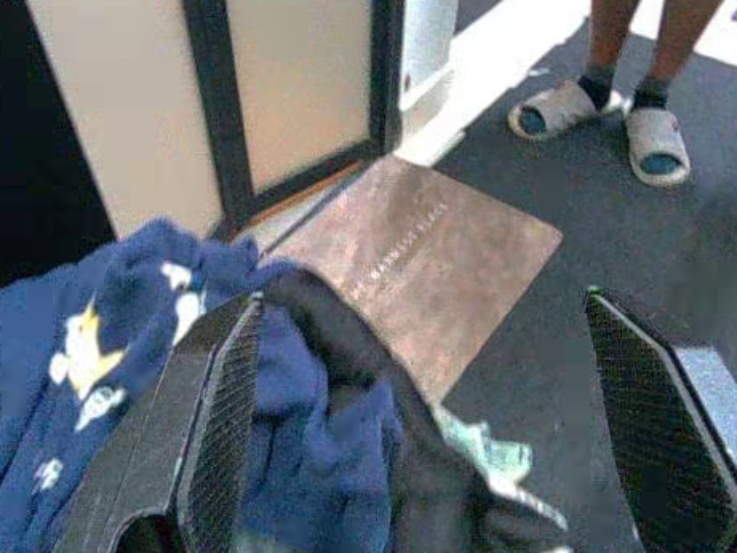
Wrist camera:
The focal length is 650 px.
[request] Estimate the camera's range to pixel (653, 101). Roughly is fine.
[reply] approx. 120 cm
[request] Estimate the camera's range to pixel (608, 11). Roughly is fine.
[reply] approx. 113 cm
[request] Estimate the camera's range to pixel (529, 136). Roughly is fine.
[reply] approx. 123 cm
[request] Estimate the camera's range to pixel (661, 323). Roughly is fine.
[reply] approx. 9 cm
